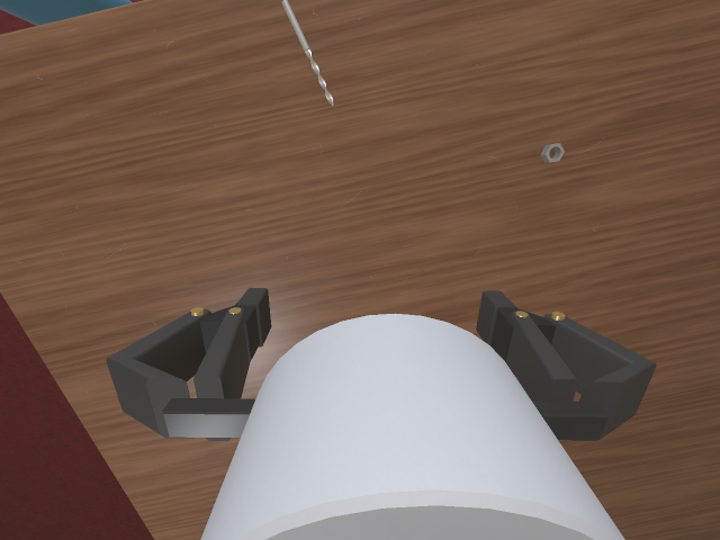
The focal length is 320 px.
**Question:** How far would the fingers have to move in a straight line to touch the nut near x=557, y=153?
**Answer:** 202mm

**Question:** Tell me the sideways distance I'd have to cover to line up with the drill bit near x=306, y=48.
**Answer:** left 42mm

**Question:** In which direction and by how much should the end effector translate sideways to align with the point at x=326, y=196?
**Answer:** left 32mm

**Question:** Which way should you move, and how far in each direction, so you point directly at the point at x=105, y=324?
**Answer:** left 227mm, down 70mm

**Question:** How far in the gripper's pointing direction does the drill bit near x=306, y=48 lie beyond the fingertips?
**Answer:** 118mm

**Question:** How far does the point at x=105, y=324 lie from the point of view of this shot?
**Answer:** 279mm

